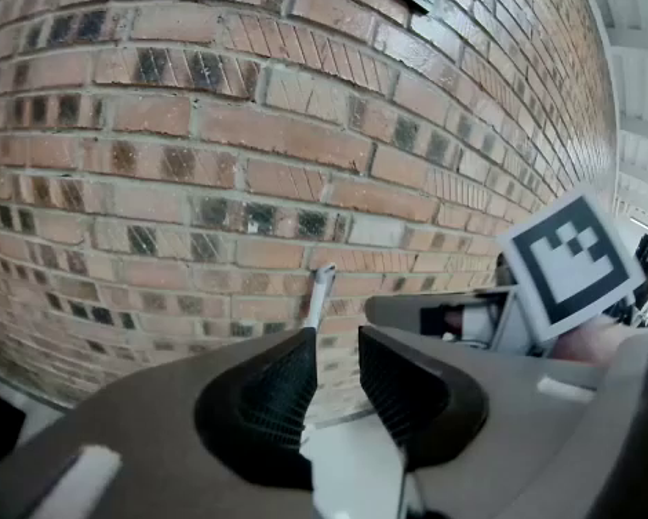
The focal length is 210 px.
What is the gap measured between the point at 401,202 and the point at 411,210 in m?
0.033

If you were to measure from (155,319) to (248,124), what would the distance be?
0.378 metres

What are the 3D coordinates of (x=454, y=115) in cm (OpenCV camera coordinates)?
(23.8, -25.8, 28.4)

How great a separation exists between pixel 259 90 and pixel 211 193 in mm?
151

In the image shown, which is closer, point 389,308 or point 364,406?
point 389,308

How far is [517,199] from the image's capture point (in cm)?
47.4

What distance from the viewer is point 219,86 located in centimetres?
18.7

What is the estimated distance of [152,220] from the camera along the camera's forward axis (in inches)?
9.79

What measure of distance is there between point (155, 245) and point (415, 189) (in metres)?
0.446

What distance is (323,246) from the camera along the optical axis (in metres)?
0.353

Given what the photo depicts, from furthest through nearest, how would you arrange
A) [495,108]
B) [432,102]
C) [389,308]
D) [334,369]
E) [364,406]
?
[364,406]
[334,369]
[495,108]
[432,102]
[389,308]

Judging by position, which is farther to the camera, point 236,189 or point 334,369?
point 334,369

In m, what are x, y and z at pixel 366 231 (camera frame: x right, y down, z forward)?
(0.075, -0.050, 0.362)

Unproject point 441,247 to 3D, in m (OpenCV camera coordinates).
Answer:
(0.281, -0.023, 0.455)

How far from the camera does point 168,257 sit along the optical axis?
0.284 meters

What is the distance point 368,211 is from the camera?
343 mm

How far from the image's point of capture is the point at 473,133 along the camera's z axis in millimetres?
315

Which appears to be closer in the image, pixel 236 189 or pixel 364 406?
pixel 236 189

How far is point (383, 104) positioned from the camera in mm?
249

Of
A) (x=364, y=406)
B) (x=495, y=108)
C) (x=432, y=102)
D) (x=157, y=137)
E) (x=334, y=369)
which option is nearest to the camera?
(x=157, y=137)

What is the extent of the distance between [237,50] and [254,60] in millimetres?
24

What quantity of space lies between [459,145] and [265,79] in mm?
363

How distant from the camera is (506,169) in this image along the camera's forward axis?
395mm
